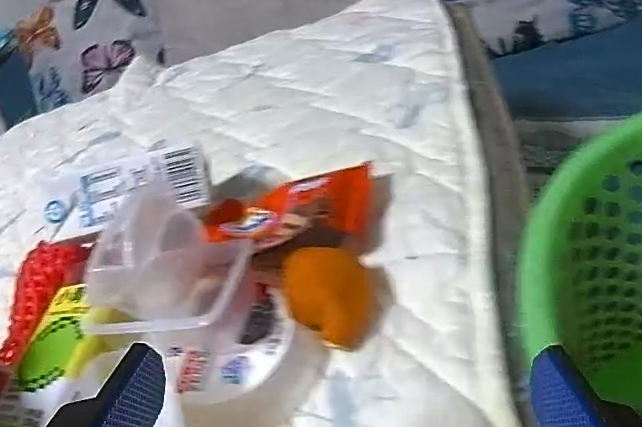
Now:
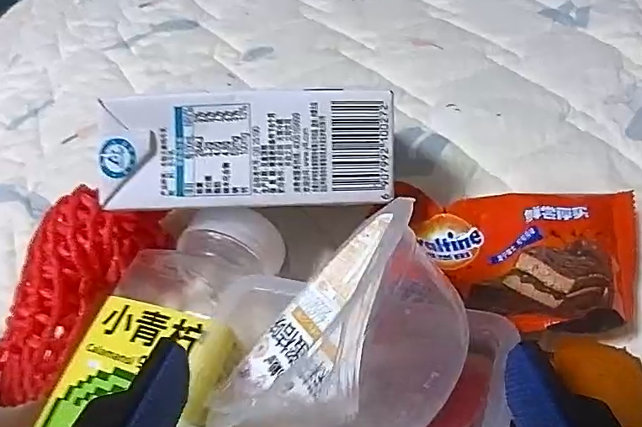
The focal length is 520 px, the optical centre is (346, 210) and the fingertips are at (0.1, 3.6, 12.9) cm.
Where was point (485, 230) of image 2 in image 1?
[273, 210]
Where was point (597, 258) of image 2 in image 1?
[328, 202]
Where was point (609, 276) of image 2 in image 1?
[335, 211]
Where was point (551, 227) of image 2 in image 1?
[304, 194]
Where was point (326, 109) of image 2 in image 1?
[162, 159]
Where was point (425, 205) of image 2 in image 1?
[238, 207]
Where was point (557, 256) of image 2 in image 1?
[303, 208]
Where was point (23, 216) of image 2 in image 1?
[13, 284]
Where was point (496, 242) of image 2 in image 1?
[278, 214]
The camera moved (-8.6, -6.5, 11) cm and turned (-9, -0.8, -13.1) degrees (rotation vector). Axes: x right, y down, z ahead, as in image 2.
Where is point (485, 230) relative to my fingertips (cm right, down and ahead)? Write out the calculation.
Same point in image 1: (273, 210)
Lens distortion: small
Without the rotation = (273, 210) rotated by (9, 0.8, 13.1) degrees = (291, 112)
Shift in x = 291 − 485 = -194 px
Pixels from centre = 291 − 346 = -55 px
Depth = (focal length × move right − pixels from centre × move ahead) / shift = (520 × (-8.6) − (-55) × 11) / (-194) = (-4472 − (-605)) / (-194) = -3867 / (-194) = 19.9 cm
Right of the camera = (x − centre x) × depth / focal length = (485 − 346) × 19.9 / 520 = 5.3 cm
Down from the camera = (y − centre y) × depth / focal length = (230 − 210) × 19.9 / 520 = 0.8 cm
From the fingertips = (right, down, depth) − fingertips = (5.3, 0.8, 19.9) − (0.1, 3.6, 12.9) = (5.2, -2.8, 7.0) cm
Would the fingertips close on that exact spot? no
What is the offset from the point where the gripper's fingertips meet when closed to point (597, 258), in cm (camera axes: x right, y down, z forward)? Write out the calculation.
Same point in image 1: (328, 202)
Lens distortion: too large to triangulate
Depth by eye ≈ 16.0 cm
Right of the camera ≈ 8.4 cm
Down from the camera ≈ 1.6 cm
From the fingertips = (right, down, depth) − fingertips = (8.4, 1.6, 16.0) − (0.1, 3.6, 12.9) = (8.3, -2.0, 3.1) cm
Would the fingertips close on that exact spot? no
